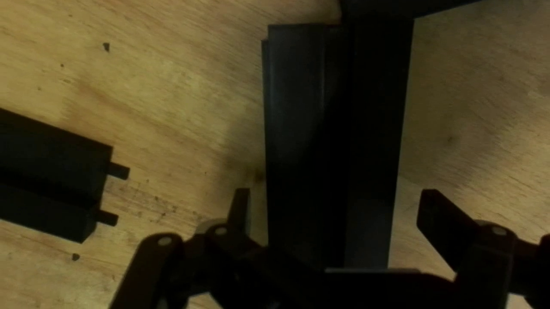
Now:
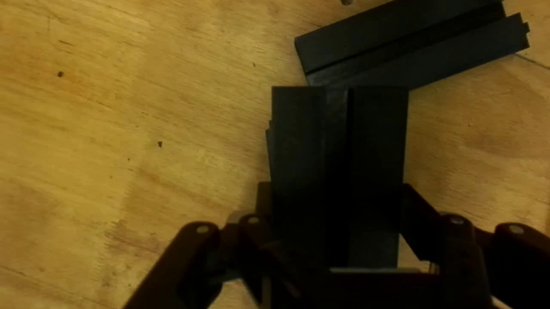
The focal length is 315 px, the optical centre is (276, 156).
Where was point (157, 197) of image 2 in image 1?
[106, 123]
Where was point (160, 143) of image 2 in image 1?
[106, 45]
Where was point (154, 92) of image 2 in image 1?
out of view
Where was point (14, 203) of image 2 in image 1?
out of view
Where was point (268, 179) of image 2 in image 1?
[260, 112]
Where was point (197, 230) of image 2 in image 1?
on the gripper
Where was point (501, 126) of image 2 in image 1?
out of view
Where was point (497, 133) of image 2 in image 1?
out of view
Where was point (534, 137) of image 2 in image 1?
out of view
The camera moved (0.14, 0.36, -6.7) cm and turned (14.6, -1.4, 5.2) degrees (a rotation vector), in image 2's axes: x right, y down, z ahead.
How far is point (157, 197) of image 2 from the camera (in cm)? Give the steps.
Match in image 1: (106, 123)
Lens distortion: small
Without the rotation = (106, 123) rotated by (-14.6, 1.4, -5.2) degrees = (115, 219)
Parallax in x = 115 - 157 = -42 px
Pixels from centre = 115 - 276 = -161 px
Depth = (focal length * move right - pixels from centre * move ahead) / parallax = (315 * 0.14 - (-161) * (-6.7)) / (-42) = (44.1 - 1078.7) / (-42) = -1034.6 / (-42) = 24.6 cm
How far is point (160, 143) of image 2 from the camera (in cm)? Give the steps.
Match in image 1: (106, 45)
Lens distortion: small
Without the rotation = (106, 45) rotated by (-14.6, 1.4, -5.2) degrees = (118, 144)
Parallax in x = 118 - 160 = -42 px
Pixels from centre = 118 - 276 = -158 px
Depth = (focal length * move right - pixels from centre * move ahead) / parallax = (315 * 0.14 - (-158) * (-6.7)) / (-42) = (44.1 - 1058.6) / (-42) = -1014.5 / (-42) = 24.2 cm
